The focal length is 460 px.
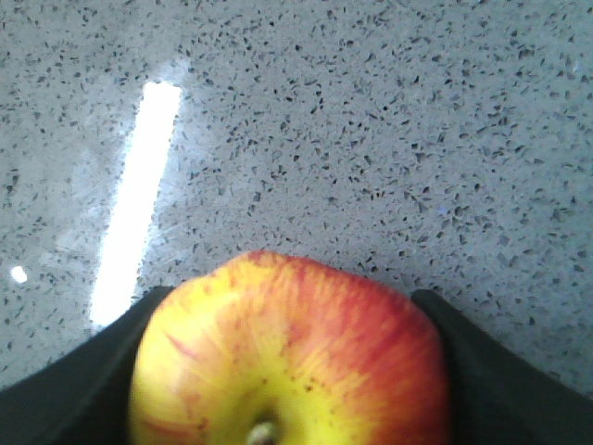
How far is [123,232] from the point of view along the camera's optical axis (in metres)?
0.163

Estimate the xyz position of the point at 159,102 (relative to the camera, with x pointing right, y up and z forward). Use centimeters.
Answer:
(-5.1, 3.8, 16.7)

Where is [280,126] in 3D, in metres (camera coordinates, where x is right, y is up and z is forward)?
(-0.007, 0.029, 0.162)

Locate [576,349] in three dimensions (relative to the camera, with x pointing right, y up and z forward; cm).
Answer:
(8.5, -4.4, 14.2)

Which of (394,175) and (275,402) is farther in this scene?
(394,175)

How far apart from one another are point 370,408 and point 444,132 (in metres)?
0.101

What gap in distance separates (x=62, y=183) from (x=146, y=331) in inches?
4.08

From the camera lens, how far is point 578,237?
0.480 ft

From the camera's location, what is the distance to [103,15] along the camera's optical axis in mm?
175

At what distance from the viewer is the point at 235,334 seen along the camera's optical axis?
84mm

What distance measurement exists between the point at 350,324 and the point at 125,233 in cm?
10.7

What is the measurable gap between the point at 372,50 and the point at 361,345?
11.1 centimetres

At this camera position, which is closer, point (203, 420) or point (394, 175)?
point (203, 420)

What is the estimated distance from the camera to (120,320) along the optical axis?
9.8 cm

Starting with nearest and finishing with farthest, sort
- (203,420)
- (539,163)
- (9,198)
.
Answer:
(203,420)
(539,163)
(9,198)

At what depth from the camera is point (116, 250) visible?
163mm

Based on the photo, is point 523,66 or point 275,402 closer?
point 275,402

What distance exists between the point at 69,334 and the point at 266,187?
0.087m

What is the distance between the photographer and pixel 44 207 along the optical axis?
0.554 feet

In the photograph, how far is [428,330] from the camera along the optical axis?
0.301ft

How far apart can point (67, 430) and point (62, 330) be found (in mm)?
113

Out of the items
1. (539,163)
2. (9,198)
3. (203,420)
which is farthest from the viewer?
(9,198)

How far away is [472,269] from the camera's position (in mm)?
149
